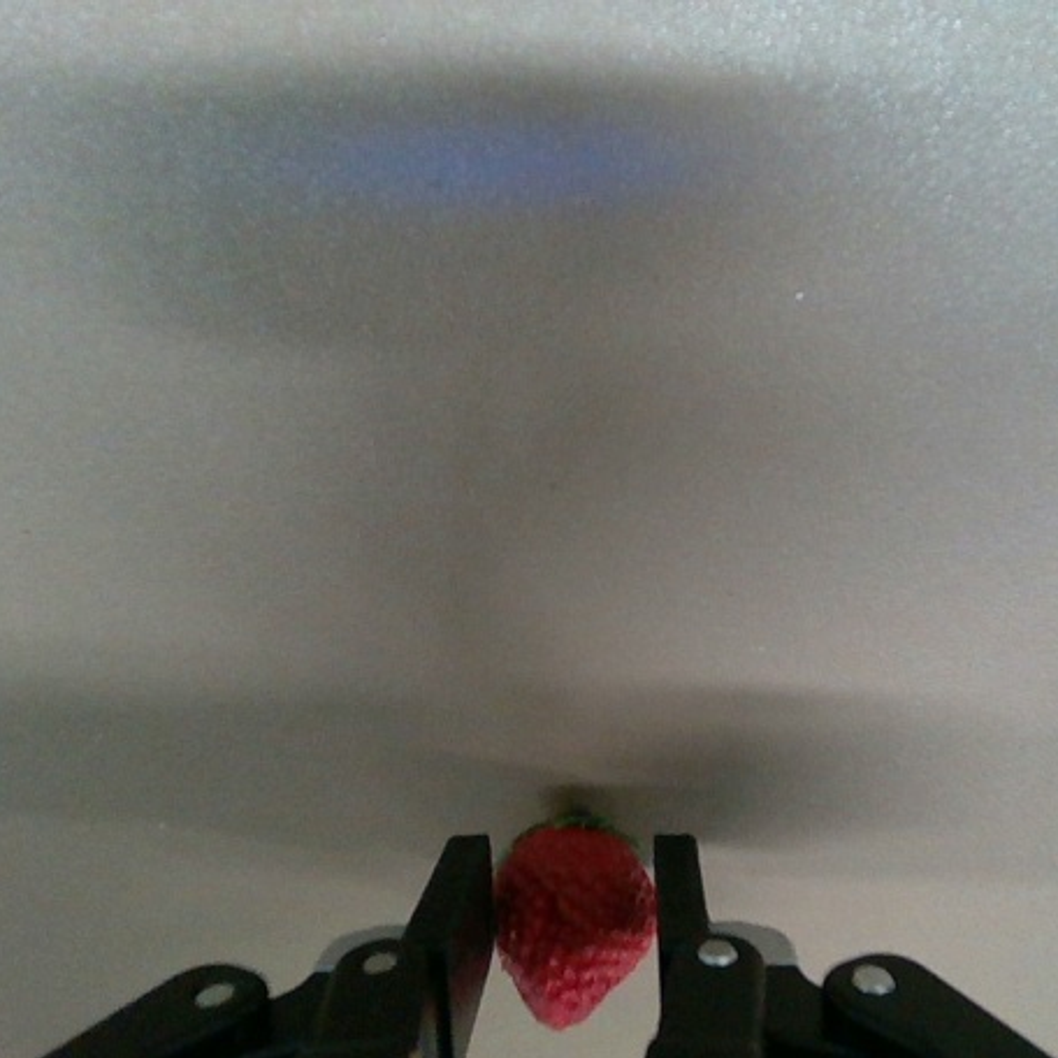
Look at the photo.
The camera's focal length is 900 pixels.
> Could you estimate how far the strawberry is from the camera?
Looks like 0.149 metres.
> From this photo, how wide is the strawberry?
Something like 0.030 metres.
